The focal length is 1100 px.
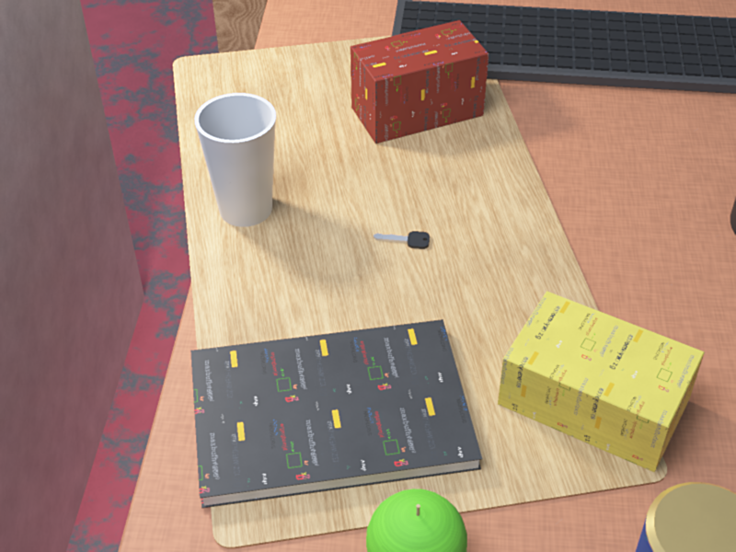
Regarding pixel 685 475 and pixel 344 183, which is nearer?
pixel 685 475

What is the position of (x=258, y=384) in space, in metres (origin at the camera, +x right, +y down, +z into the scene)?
(-0.086, 0.085, 0.863)

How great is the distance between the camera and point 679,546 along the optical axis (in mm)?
653

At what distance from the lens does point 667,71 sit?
3.781 ft

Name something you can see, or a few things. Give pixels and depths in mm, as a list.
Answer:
- cup (239, 159): 945 mm

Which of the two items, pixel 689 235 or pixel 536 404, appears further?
pixel 689 235

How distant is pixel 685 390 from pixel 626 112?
0.418 meters

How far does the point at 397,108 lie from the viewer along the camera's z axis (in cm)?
107.5

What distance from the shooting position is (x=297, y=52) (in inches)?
47.66

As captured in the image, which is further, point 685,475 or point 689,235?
point 689,235

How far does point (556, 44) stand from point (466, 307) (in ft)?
1.299

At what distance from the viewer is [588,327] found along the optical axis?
0.846m

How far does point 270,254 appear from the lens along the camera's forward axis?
98.6cm

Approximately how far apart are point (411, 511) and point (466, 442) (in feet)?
0.361

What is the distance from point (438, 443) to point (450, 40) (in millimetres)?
447

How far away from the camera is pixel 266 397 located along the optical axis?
853mm

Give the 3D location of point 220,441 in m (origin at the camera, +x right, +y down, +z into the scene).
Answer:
(-0.111, 0.124, 0.825)

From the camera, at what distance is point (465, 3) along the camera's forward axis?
4.115 feet
